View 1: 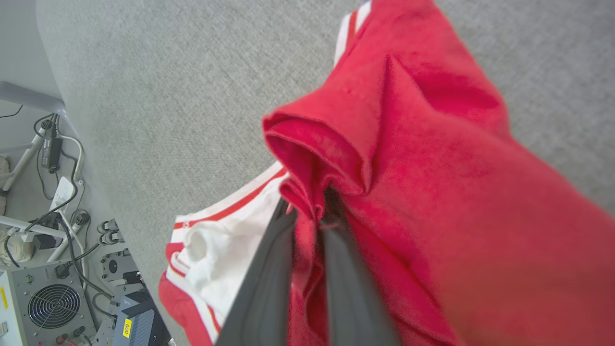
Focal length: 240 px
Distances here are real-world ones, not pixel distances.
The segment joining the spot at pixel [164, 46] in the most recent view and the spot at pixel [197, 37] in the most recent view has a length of 3.1 cm.
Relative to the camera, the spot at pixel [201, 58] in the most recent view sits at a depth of 13.3 cm.
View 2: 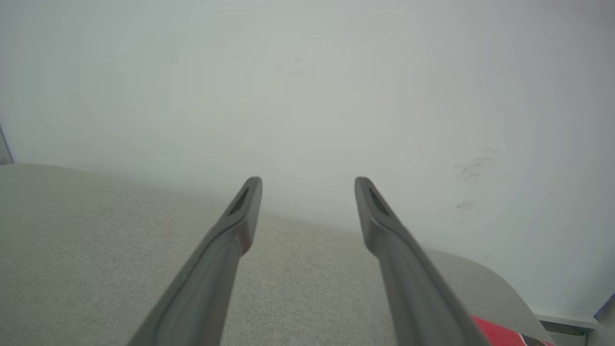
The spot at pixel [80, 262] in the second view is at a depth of 28.3 cm.
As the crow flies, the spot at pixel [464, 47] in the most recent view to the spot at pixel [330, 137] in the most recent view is 31.9 cm.
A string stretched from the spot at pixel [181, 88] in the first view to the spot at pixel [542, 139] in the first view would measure 17.4 cm.
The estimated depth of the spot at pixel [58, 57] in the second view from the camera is 60.9 cm.
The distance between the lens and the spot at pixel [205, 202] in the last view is 46.6 cm.
